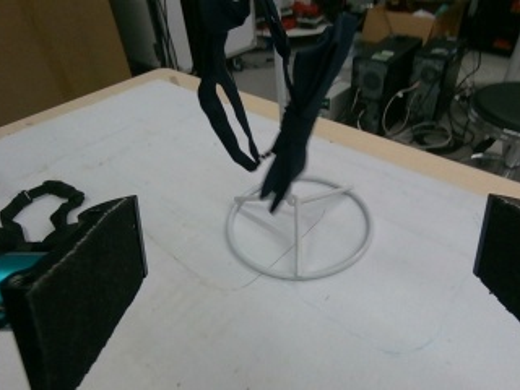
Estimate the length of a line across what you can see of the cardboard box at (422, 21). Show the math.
Physical span ≈ 60.0 cm
Edges: (365, 25), (461, 19)
Span in pixels = √((461 - 365)² + (25 - 19)²) = 96 px
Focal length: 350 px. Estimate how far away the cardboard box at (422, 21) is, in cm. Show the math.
Distance from the camera = focal length · physical span / span in pixels = 350 · 60.0 / 96 = 218.8 cm
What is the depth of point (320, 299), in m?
0.27
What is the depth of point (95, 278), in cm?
7.1
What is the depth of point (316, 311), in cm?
26.3
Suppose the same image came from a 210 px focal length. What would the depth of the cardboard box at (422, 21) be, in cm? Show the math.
Distance from the camera = focal length · physical span / span in pixels = 210 · 60.0 / 96 = 131.2 cm
